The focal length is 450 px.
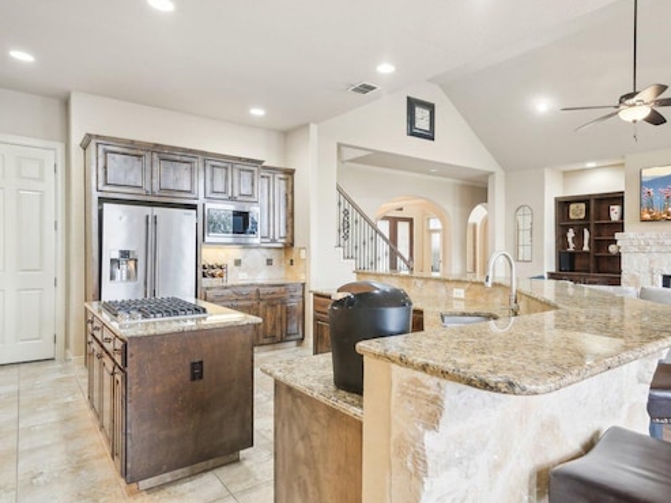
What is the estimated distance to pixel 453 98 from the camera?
7.31 metres

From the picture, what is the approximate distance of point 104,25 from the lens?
3378mm

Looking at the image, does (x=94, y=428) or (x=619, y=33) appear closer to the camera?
(x=94, y=428)

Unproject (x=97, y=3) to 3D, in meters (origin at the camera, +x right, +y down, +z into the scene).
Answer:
(-1.57, -1.65, 3.07)

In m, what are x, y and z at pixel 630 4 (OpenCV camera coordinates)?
(3.17, -2.65, 4.54)

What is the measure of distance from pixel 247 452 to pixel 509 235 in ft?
23.6

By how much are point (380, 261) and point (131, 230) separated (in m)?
4.00

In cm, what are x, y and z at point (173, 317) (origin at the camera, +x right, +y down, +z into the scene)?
(-94, 38, 273)

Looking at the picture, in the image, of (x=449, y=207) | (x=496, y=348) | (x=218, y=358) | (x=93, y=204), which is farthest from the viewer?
(x=449, y=207)

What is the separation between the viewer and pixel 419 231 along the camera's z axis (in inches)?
464

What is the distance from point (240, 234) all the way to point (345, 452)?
451 centimetres

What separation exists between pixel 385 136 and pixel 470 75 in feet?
5.39

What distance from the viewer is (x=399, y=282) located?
4.48m

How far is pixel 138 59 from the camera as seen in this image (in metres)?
3.98

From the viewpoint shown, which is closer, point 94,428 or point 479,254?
point 94,428

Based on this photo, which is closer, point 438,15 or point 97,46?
point 438,15

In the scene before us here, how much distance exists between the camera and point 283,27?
10.9 ft

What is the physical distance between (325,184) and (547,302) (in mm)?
4333

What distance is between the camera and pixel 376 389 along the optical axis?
1138mm

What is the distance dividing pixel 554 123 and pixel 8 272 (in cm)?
751

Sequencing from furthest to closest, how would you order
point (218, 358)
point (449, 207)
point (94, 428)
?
point (449, 207)
point (94, 428)
point (218, 358)

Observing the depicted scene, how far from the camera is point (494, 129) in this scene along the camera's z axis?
7541 mm

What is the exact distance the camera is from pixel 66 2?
3.07 metres
